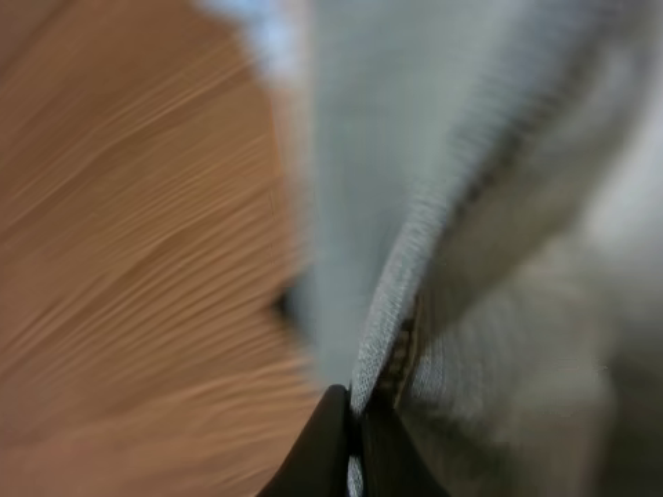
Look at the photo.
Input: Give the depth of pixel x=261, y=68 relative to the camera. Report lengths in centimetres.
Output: 32.6 centimetres
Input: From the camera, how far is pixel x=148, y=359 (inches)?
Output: 15.0 inches
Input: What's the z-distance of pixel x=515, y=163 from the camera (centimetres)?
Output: 23.9 centimetres
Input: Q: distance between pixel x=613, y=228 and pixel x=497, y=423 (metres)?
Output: 0.116 metres
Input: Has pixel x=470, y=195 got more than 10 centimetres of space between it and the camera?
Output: yes
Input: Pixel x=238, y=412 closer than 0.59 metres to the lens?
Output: yes
